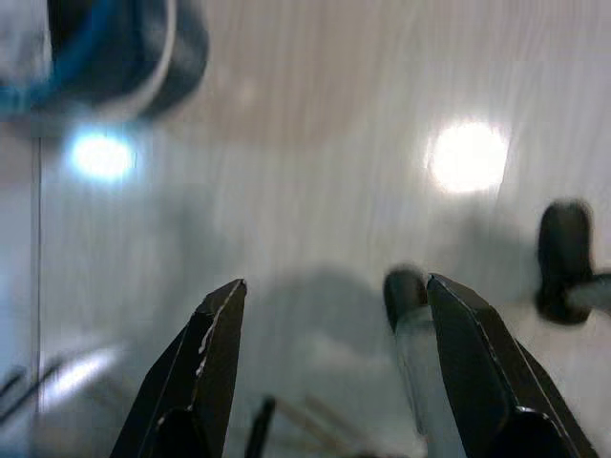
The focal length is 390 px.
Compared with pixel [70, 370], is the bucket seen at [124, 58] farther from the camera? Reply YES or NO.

NO

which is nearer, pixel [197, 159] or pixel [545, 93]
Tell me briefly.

It looks like pixel [545, 93] is nearer.

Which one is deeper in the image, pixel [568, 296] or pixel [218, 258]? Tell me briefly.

It would be pixel [218, 258].

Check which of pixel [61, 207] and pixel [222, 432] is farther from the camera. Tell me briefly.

Pixel [61, 207] is more distant.

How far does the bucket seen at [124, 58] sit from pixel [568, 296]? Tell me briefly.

approx 678 millimeters

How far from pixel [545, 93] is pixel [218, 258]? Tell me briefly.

Just about 585 millimeters.

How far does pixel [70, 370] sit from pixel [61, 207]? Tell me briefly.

It's about 328 millimeters.

